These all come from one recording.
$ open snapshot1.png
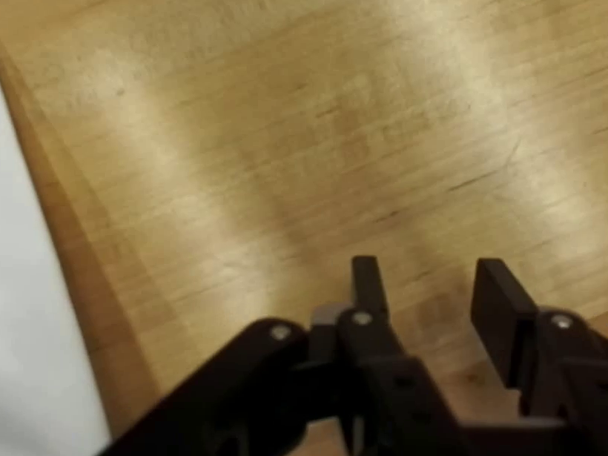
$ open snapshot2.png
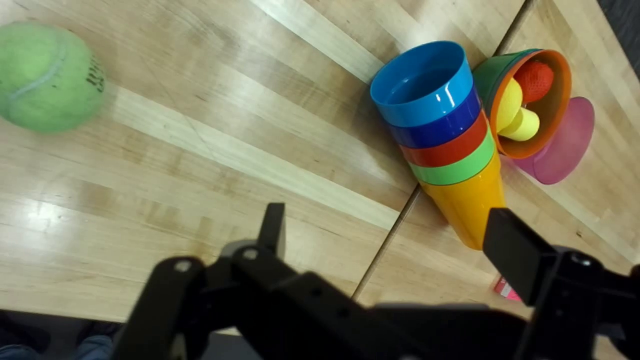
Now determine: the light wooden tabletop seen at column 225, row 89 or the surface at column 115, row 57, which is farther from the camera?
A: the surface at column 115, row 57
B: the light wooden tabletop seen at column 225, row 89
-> B: the light wooden tabletop seen at column 225, row 89
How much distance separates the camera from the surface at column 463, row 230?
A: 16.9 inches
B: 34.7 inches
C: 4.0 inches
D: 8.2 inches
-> A: 16.9 inches
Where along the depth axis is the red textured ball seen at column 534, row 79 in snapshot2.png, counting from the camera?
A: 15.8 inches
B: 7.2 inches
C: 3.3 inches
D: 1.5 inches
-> A: 15.8 inches
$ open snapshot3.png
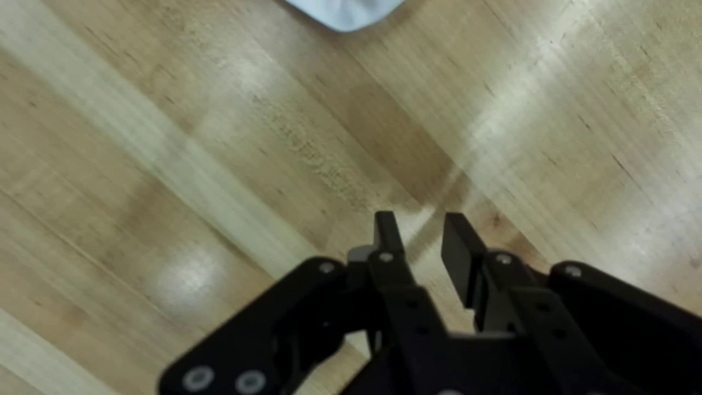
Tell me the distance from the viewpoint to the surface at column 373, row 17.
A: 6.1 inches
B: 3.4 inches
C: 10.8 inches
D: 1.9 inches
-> A: 6.1 inches
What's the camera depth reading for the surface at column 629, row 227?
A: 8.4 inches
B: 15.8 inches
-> A: 8.4 inches
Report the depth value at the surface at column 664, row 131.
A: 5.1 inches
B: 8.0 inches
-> B: 8.0 inches
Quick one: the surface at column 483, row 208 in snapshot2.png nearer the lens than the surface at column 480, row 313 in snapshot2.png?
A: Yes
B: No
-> B: No
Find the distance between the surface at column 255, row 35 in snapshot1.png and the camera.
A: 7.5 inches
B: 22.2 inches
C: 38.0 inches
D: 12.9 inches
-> A: 7.5 inches
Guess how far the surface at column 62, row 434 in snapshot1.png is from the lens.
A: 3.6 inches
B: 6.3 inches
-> B: 6.3 inches
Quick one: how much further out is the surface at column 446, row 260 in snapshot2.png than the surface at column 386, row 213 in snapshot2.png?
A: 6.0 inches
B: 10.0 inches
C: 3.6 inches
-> C: 3.6 inches
